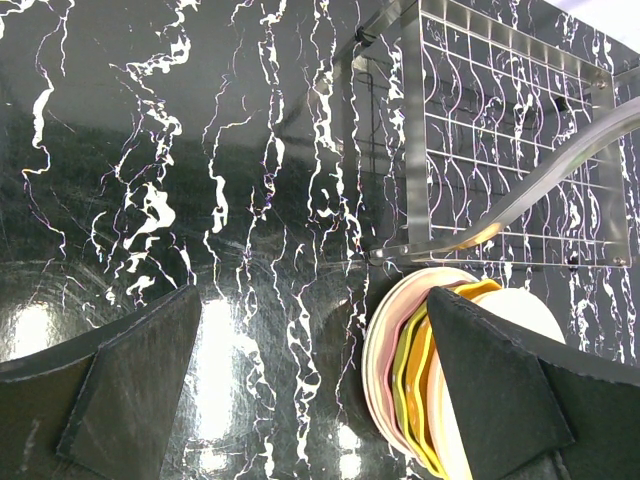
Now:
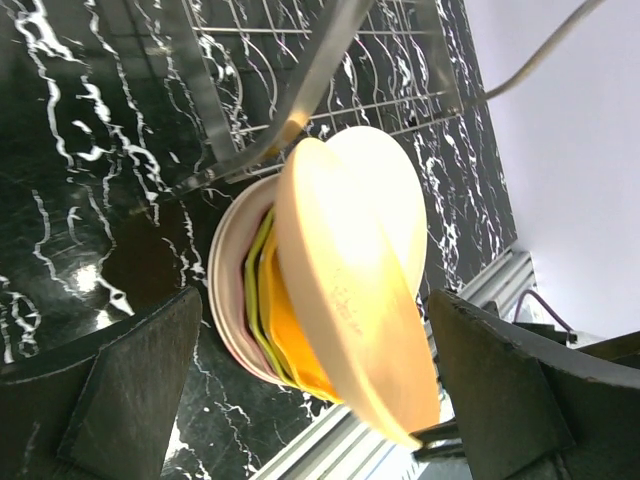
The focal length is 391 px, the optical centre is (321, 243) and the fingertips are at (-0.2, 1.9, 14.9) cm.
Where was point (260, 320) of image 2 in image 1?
[404, 376]
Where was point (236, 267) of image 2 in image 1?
[395, 328]
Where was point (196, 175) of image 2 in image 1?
[383, 249]
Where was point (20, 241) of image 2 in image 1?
[266, 255]
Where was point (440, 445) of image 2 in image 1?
out of view
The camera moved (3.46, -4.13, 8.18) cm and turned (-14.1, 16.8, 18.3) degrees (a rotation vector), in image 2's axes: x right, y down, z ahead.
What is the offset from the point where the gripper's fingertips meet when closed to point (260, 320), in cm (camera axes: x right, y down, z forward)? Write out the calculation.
Match in image 1: (404, 376)
Lens distortion: small
Corrected for the turn = (404, 376) rotated by (14.1, -16.8, -18.3) degrees = (308, 261)
Parallax in y = 261 − 320 = -59 px
Pixels from centre = 261 − 243 = 18 px
Depth = (focal length × move down − pixels from centre × move ahead) / parallax = (391 × (-4.13) − 18 × 8.18) / (-59) = (-1614.83 − 147.24) / (-59) = -1762.07 / (-59) = 29.9 cm
Right of the camera = (x − centre x) × depth / focal length = (260 − 321) × 29.9 / 391 = -4.7 cm
Down from the camera = (y − centre y) × depth / focal length = (320 − 243) × 29.9 / 391 = 5.9 cm
From the fingertips = (right, down, depth) − fingertips = (-4.7, 5.9, 29.9) − (-0.2, 1.9, 14.9) = (-4.5, 4.0, 15.0) cm
Is that point where the fingertips would close? no
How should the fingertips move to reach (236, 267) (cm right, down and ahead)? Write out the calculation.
Match in image 1: (395, 328)
Lens distortion: small
Corrected for the turn = (395, 328) rotated by (14.1, -16.8, -18.3) degrees = (287, 222)
Parallax in x = 287 − 236 = 51 px
Pixels from centre = 287 − 321 = -34 px
Depth = (focal length × move right − pixels from centre × move ahead) / parallax = (391 × 3.46 − (-34) × 8.18) / 51 = (1352.86 − (-278.12)) / 51 = 1630.98 / 51 = 32.0 cm
Right of the camera = (x − centre x) × depth / focal length = (236 − 321) × 32.0 / 391 = -7.0 cm
Down from the camera = (y − centre y) × depth / focal length = (267 − 243) × 32.0 / 391 = 2.0 cm
From the fingertips = (right, down, depth) − fingertips = (-7.0, 2.0, 32.0) − (-0.2, 1.9, 14.9) = (-6.8, 0.1, 17.1) cm
Is that point where the fingertips would close? no
